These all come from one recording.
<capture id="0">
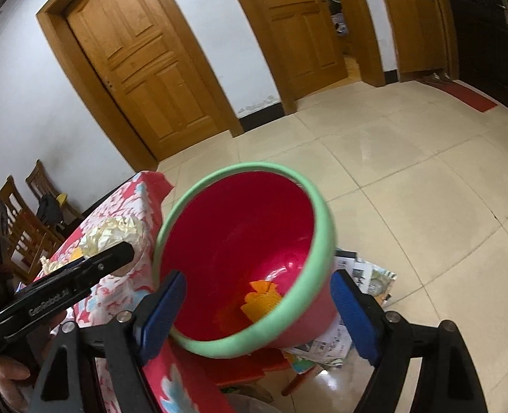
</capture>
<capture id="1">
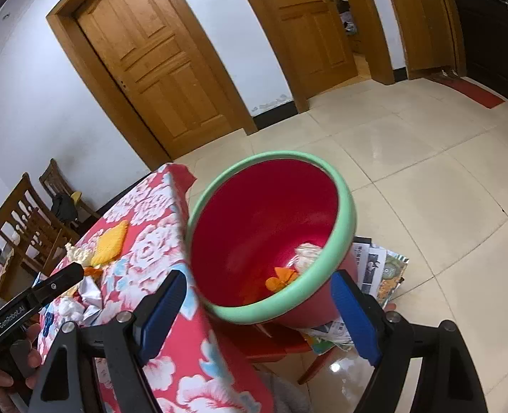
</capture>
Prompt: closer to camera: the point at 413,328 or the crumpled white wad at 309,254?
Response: The closer one is the point at 413,328.

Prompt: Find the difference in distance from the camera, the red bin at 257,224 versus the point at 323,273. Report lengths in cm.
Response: Just about 24.6 centimetres.

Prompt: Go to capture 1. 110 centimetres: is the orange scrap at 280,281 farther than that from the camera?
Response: no

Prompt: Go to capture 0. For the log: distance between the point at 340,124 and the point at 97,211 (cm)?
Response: Looks like 136.3 centimetres.

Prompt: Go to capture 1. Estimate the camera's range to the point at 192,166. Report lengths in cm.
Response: That's 176.8 centimetres.

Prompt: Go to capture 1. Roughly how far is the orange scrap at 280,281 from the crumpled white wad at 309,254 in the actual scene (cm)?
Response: Just about 8.7 centimetres.

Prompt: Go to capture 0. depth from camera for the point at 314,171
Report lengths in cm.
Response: I'd estimate 107.1 centimetres.

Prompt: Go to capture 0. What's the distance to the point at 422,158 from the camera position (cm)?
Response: It's about 83.4 centimetres away.

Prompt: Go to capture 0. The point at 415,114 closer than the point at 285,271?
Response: no

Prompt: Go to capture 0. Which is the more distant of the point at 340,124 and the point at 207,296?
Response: It would be the point at 340,124.

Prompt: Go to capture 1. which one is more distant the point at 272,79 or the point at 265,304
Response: I think the point at 272,79.

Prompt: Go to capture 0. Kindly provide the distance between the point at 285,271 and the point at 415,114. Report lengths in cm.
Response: About 141.0 centimetres, straight-line.

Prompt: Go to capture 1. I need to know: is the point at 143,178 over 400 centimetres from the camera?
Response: no

